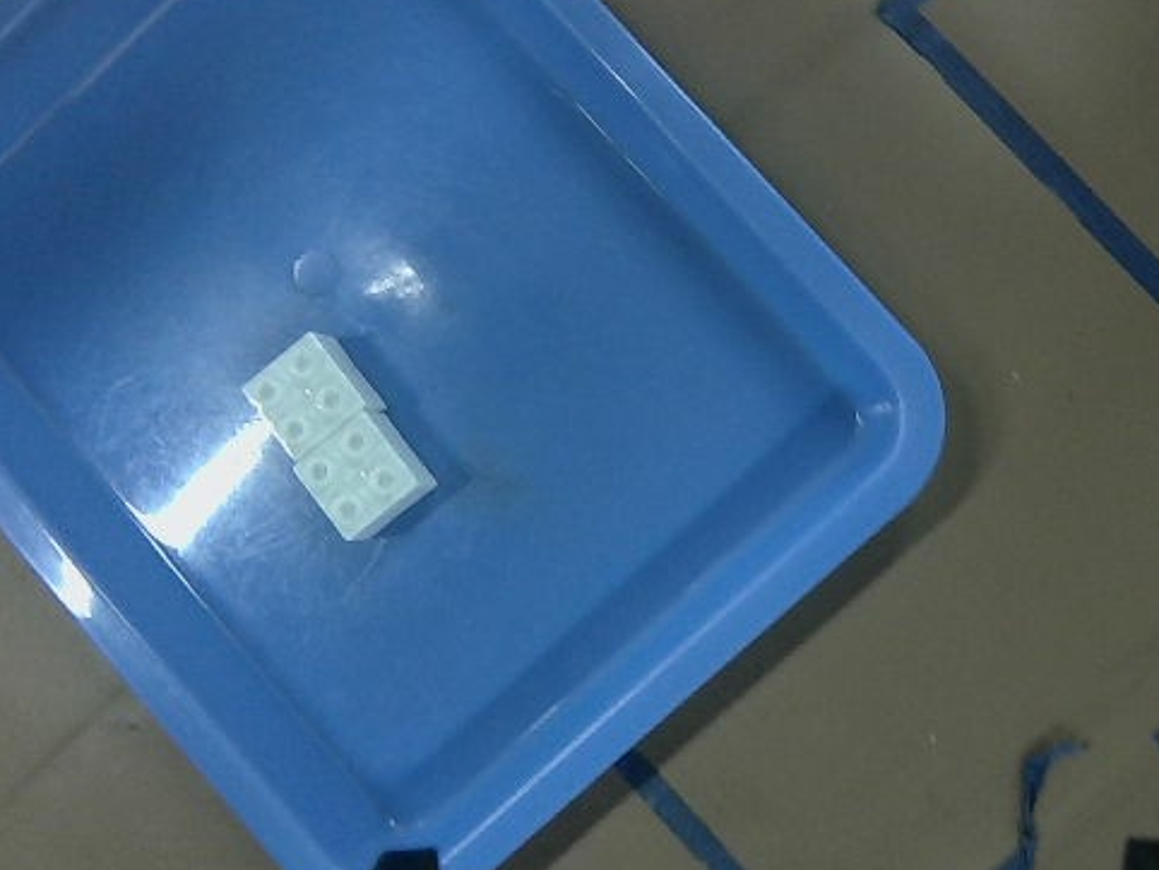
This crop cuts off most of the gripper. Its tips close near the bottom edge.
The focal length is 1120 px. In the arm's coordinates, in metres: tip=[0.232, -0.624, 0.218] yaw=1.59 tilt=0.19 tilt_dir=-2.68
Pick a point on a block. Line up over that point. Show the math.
Block: pixel (364, 477)
Going straight down, the gripper lands at: (785, 675)
Error right in the picture ≈ -0.139 m
Error up in the picture ≈ 0.070 m
Picture right, in the arm's axes = (cos(yaw), sin(yaw)) = (cos(1.59), sin(1.59)) = (-0.019, 1.000)
Picture up, in the arm's axes = (-sin(yaw), cos(yaw)) = (-1.000, -0.019)
Move = error right × picture right + error up × picture up = -0.139 × (-0.019, 1.000) + 0.070 × (-1.000, -0.019) = (-0.067, -0.140) m
Goal = tip + move = (0.232, -0.624) + (-0.067, -0.140) = (0.165, -0.764) m
Length of the move = √((-0.067)² + (-0.140)²) = 0.155 m
Lined up before the move (within 0.02 m)? 0.155 ≥ 0.02, so no
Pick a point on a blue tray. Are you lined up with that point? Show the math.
Blue tray: pixel (664, 407)
Going straight down, the gripper lands at: (785, 675)
Error right in the picture ≈ -0.038 m
Error up in the picture ≈ 0.092 m
Picture right, in the arm's axes = (cos(yaw), sin(yaw)) = (cos(1.59), sin(1.59)) = (-0.019, 1.000)
Picture up, in the arm's axes = (-sin(yaw), cos(yaw)) = (-1.000, -0.019)
Move = error right × picture right + error up × picture up = -0.038 × (-0.019, 1.000) + 0.092 × (-1.000, -0.019) = (-0.091, -0.040) m
Goal = tip + move = (0.232, -0.624) + (-0.091, -0.040) = (0.141, -0.664) m
Length of the move = √((-0.091)² + (-0.040)²) = 0.099 m
Lined up (within 0.02 m)? 0.099 ≥ 0.02, so no
